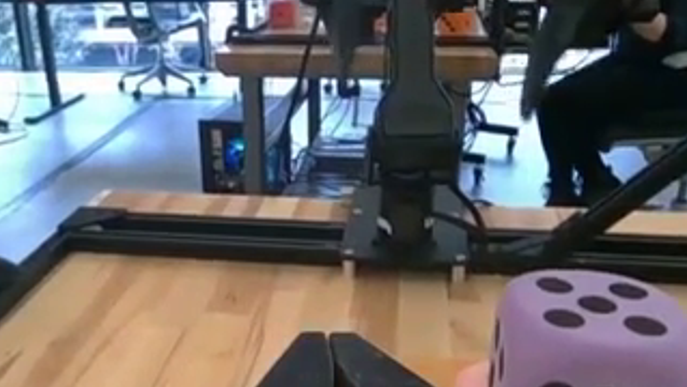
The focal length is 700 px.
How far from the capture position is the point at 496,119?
3.836m

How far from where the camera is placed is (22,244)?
263.3 centimetres

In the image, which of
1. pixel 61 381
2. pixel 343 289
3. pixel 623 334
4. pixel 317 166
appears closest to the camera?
pixel 623 334

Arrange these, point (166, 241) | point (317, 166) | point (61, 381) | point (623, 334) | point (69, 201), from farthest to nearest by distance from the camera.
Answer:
point (69, 201)
point (317, 166)
point (166, 241)
point (61, 381)
point (623, 334)

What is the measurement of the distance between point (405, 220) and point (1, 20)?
4.777 m

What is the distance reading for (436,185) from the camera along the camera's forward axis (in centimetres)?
77.8

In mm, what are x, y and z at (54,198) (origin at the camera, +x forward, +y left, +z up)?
(3080, 1324, -23)

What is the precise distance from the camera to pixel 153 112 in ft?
14.757

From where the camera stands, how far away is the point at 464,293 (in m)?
0.672

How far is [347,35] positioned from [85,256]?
511 mm

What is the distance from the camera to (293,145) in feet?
9.594

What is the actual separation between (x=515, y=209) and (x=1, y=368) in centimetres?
59.8

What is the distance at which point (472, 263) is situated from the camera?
0.708 meters

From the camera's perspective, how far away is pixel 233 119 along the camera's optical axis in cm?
256.5

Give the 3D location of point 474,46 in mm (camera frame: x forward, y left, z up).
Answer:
(1883, -334, 380)

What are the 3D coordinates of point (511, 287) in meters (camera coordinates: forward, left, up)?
(0.350, -0.081, -0.046)

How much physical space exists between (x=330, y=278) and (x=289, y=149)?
6.561 ft

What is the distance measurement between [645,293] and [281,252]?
1.442ft

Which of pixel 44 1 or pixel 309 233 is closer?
pixel 309 233

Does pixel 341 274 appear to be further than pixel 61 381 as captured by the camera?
Yes

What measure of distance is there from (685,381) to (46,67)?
492.3cm

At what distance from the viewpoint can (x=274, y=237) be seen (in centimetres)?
76.0

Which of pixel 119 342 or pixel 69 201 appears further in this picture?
pixel 69 201
